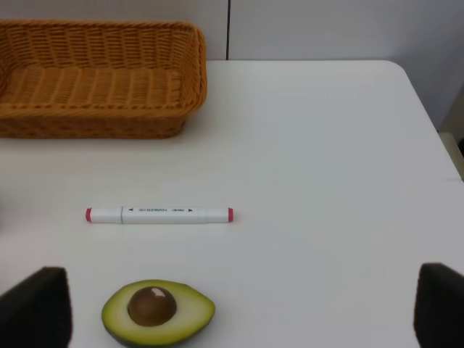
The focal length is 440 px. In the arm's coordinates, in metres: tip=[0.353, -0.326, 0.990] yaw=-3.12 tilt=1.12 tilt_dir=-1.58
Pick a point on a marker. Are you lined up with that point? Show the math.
Marker: pixel (160, 214)
Spot straight below the gripper: below the picture
Error right in the picture ≈ -0.060 m
Error up in the picture ≈ 0.217 m
Picture right, in the arm's axes = (cos(yaw), sin(yaw)) = (cos(-3.12), sin(-3.12)) = (-1.000, -0.022)
Picture up, in the arm's axes = (-sin(yaw), cos(yaw)) = (0.022, -1.000)
Move = error right × picture right + error up × picture up = -0.060 × (-1.000, -0.022) + 0.217 × (0.022, -1.000) = (0.065, -0.216) m
Target = tip + move = (0.353, -0.326) + (0.065, -0.216) = (0.418, -0.542) m
Distance to move = √(0.065² + (-0.216)²) = 0.226 m
Lined up (within 0.02 m)? 0.226 ≥ 0.02, so no
